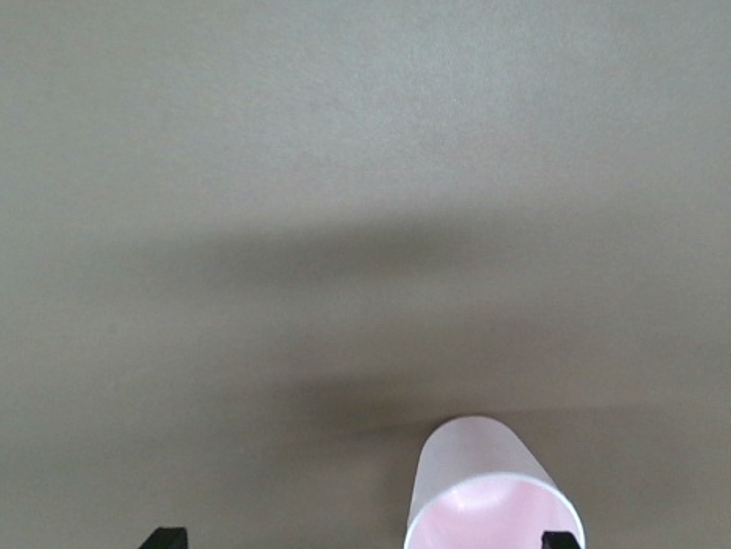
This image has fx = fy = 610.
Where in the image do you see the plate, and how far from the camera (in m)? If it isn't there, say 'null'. null
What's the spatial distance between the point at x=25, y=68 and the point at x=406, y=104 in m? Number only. 0.172
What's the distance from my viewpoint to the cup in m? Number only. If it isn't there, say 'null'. 0.294
